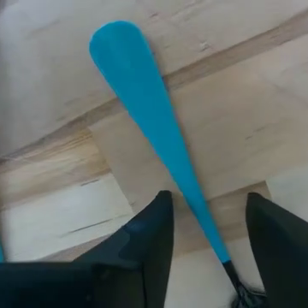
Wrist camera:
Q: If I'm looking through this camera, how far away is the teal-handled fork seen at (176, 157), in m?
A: Approximately 0.080 m.
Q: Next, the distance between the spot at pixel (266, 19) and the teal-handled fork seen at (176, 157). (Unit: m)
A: Approximately 0.043 m.
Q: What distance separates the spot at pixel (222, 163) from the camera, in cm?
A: Approximately 8.2 cm.
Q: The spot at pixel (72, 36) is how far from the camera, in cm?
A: Approximately 7.2 cm.
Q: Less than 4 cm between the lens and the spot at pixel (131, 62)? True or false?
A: False.
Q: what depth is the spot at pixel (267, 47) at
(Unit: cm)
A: Approximately 6.7 cm.
